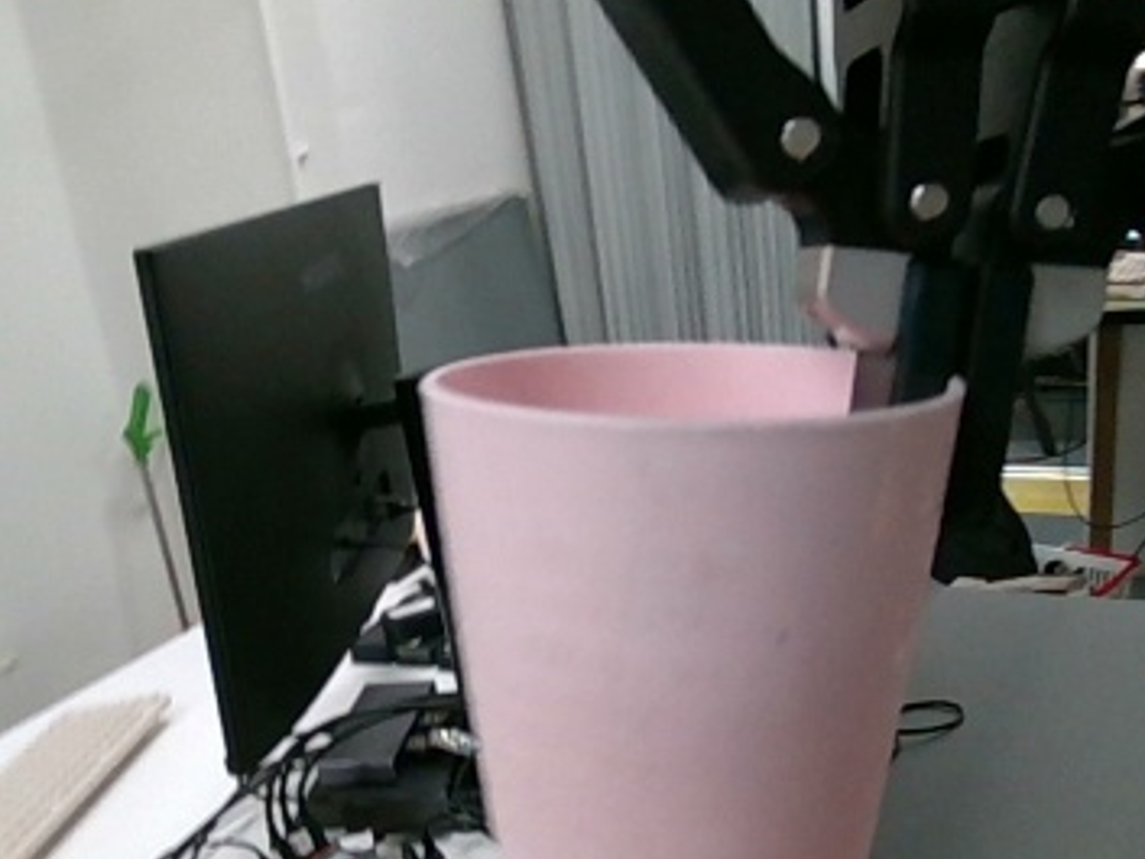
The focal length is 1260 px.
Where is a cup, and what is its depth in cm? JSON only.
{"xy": [686, 539], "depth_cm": 18.3}
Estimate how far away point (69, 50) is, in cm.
238.7
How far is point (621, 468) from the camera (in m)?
0.180
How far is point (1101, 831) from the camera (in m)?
0.833
